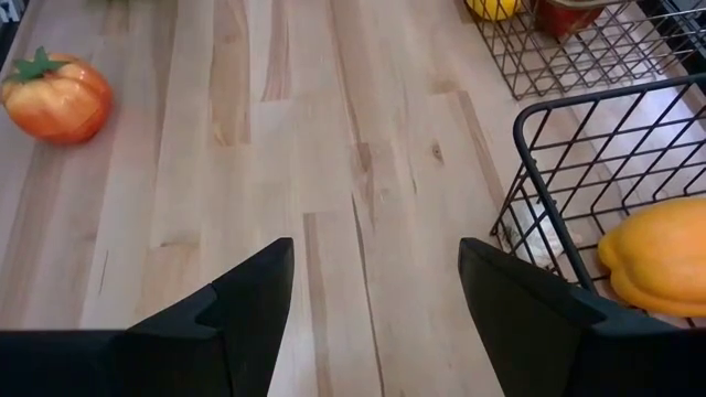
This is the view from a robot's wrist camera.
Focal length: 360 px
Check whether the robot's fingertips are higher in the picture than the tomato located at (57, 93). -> No.
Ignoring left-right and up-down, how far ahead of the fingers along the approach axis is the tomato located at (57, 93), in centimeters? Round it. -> Approximately 22 centimeters.
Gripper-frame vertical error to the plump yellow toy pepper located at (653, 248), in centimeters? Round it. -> 6 centimeters down.
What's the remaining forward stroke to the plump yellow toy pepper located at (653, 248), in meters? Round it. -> Approximately 0.10 meters.
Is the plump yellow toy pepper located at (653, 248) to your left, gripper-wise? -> No.
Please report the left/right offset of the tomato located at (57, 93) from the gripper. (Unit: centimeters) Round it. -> 26 centimeters left.
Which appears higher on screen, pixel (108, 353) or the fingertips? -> The fingertips.
